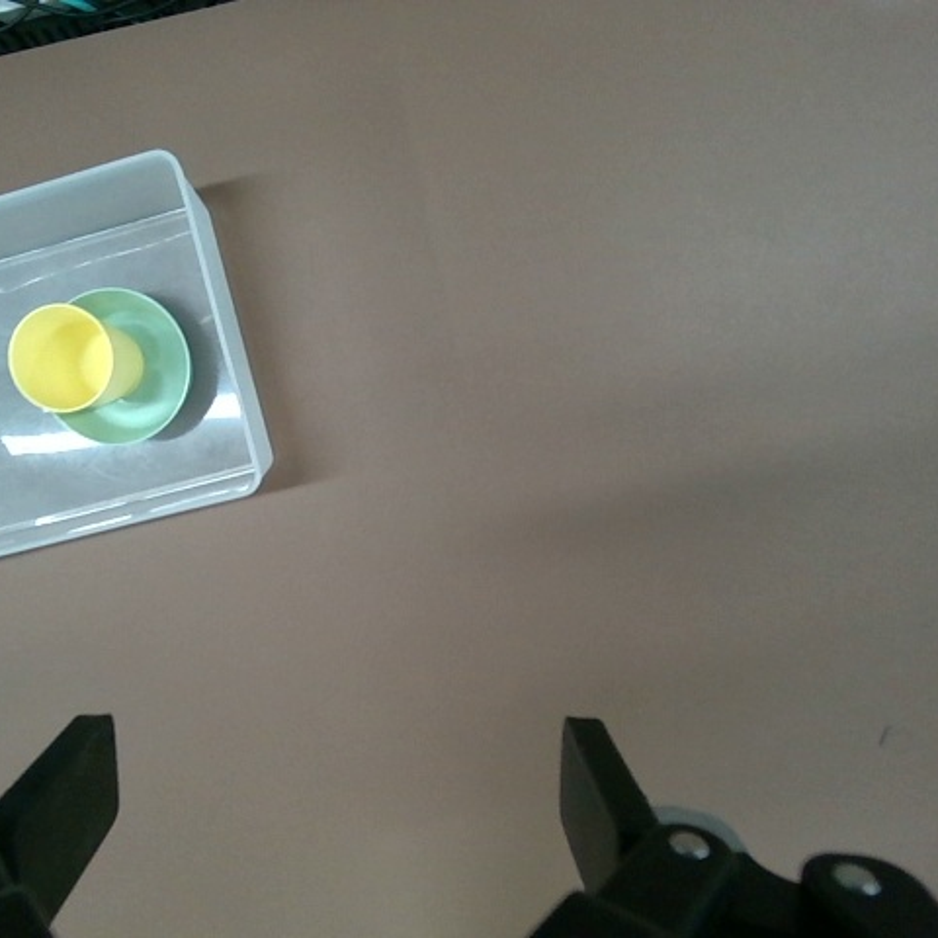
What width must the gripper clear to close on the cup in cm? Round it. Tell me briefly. It's about 9 centimetres across.
